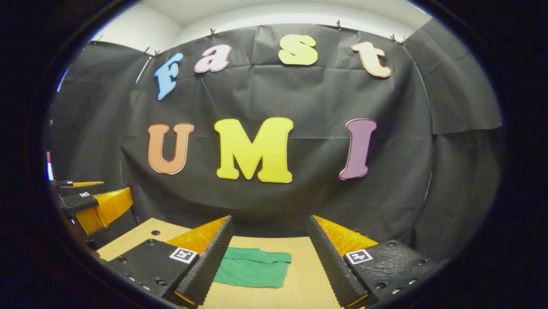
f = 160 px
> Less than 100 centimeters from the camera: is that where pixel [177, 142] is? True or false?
True
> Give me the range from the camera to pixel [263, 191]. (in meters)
Its depth is about 0.672 meters.
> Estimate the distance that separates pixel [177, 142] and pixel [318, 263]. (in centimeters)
I'd say 92.7 centimeters.
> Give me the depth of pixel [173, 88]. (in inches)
Estimated at 27.7 inches.
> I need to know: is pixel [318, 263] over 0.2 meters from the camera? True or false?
True
